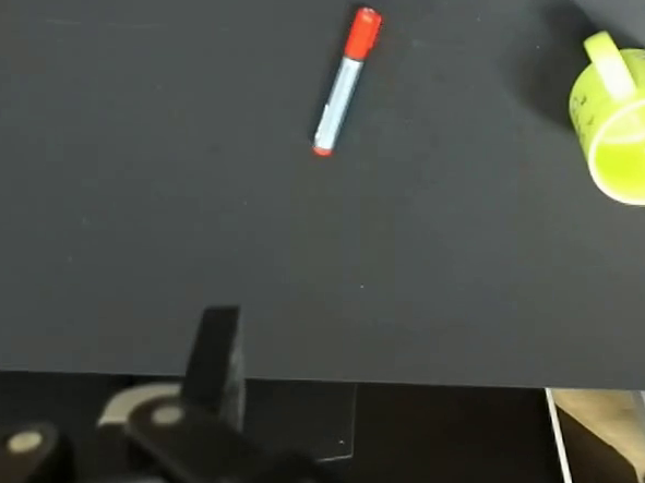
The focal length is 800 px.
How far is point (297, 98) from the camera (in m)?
0.682
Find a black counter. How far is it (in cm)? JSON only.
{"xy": [46, 197], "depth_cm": 76.7}
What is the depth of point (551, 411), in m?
1.599
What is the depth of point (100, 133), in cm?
72.1
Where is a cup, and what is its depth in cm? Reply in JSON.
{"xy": [640, 130], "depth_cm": 62.1}
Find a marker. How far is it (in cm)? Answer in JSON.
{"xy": [347, 81], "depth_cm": 65.4}
